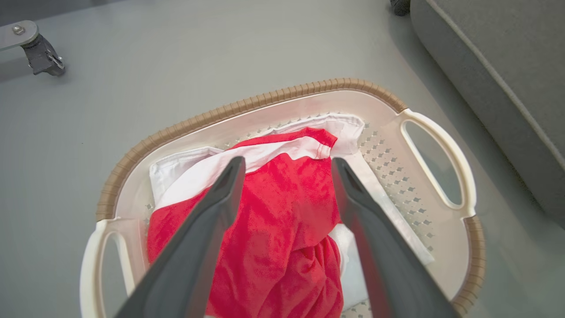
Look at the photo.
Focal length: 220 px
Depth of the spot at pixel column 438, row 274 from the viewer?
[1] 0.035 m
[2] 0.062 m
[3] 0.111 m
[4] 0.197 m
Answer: 4
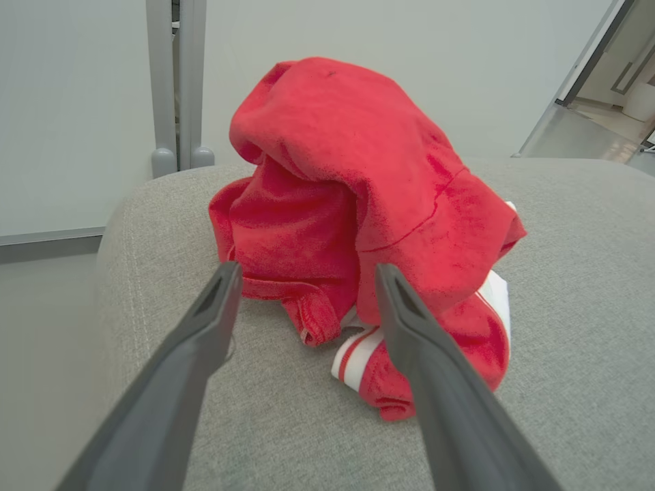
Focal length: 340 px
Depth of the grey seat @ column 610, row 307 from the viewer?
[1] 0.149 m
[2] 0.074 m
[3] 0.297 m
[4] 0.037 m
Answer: 3
